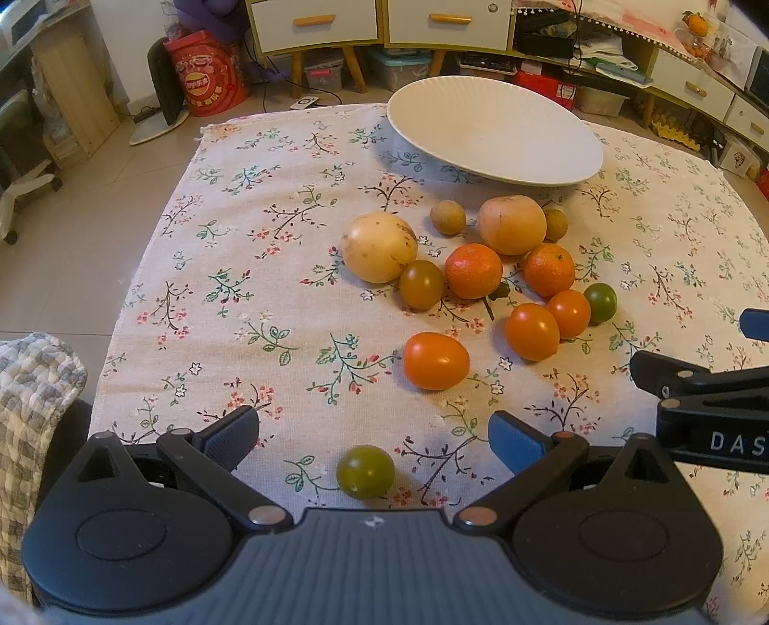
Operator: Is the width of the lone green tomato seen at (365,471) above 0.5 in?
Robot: yes
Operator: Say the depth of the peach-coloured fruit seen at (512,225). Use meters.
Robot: 0.22 m
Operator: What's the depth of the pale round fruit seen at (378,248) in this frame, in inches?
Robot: 9 in
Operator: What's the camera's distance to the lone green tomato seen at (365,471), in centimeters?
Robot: 16 cm
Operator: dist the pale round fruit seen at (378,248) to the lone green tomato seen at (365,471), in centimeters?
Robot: 13 cm
